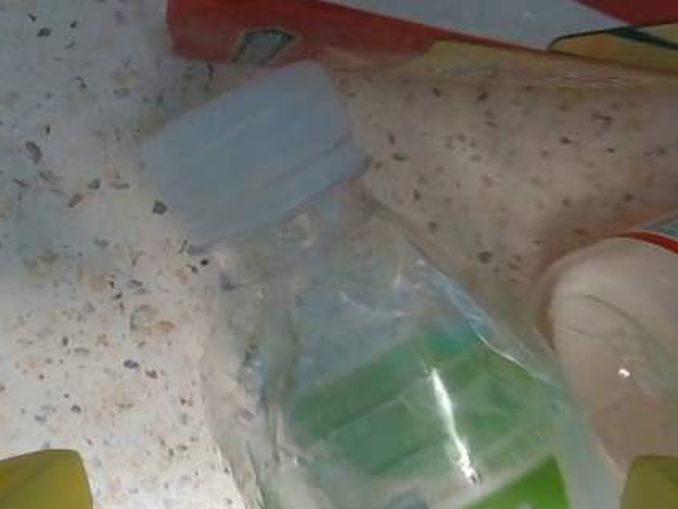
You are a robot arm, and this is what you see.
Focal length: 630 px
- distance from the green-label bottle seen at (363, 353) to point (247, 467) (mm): 25
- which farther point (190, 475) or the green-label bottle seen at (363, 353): point (190, 475)
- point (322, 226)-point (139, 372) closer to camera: point (322, 226)
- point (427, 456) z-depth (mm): 88
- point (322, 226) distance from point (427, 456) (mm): 36
